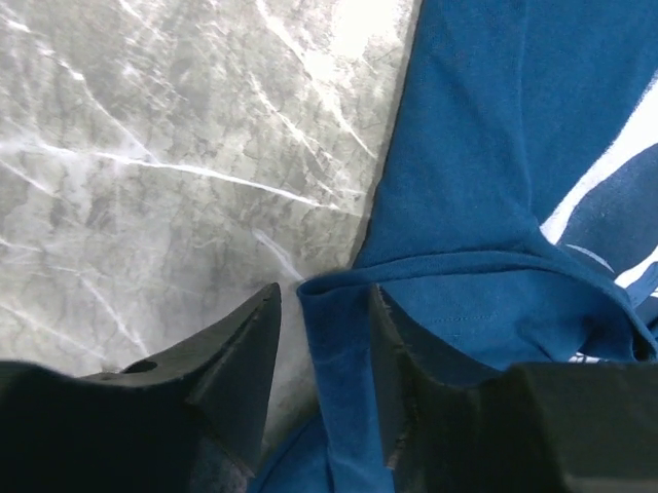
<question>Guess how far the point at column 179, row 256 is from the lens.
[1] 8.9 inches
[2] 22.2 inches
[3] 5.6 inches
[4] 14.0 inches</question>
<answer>[3] 5.6 inches</answer>
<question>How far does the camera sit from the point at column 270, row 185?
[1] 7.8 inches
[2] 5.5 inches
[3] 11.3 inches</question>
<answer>[2] 5.5 inches</answer>
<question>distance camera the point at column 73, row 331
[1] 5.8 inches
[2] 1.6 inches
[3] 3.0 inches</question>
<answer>[1] 5.8 inches</answer>
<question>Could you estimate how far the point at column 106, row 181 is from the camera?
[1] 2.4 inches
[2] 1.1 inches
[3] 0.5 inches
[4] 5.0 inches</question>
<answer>[4] 5.0 inches</answer>
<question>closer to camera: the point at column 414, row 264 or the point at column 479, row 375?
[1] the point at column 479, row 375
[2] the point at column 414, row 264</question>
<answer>[1] the point at column 479, row 375</answer>
